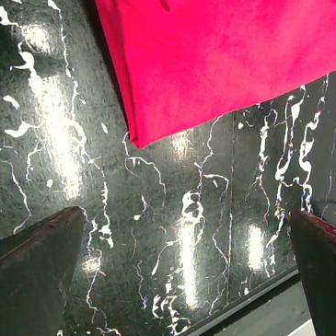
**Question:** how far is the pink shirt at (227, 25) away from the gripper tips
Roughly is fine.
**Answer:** The gap is 18cm.

